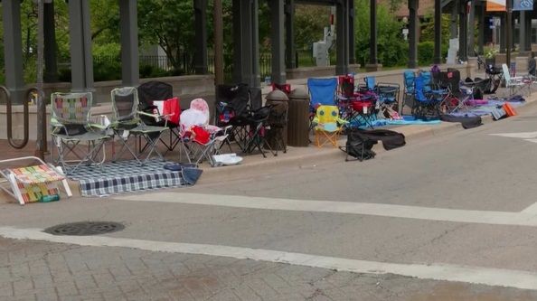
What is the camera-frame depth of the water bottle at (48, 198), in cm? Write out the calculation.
Opposite edges: (39, 199), (59, 197)
Physical size across the line of sight ≈ 26.9 cm
Size in the image = √((59 - 39)² + (199 - 197)²) = 20 px
Focal length ≈ 680 px
Distance = focal length · physical size / size in the image = 680 · 26.9 / 20 = 914.6 cm
